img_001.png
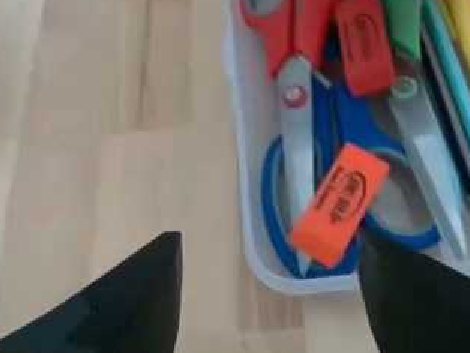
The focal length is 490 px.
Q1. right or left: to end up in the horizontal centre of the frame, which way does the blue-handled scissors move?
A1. left

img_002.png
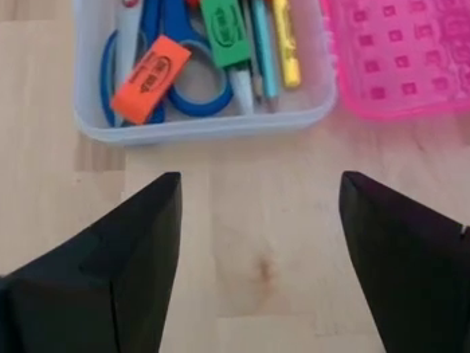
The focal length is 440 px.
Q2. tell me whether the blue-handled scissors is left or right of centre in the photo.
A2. left

